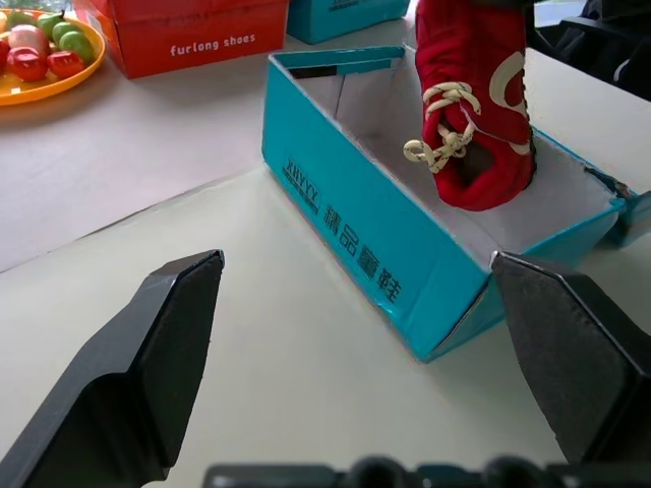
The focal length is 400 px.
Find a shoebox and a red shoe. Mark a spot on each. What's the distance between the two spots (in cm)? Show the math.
Shoebox: at (155, 36), depth ~ 41.7 cm
Red shoe: at (471, 45), depth ~ 23.1 cm
Gap across the image ~ 28.3 cm
Depth gap = 41.7 - 23.1 = 18.6 cm
Distance = sqrt(gap across the image**2 + depth gap**2) = sqrt(28.3**2 + 18.6**2) = 33.9 cm
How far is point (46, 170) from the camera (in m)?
0.328
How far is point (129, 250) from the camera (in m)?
0.284
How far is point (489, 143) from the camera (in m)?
0.238
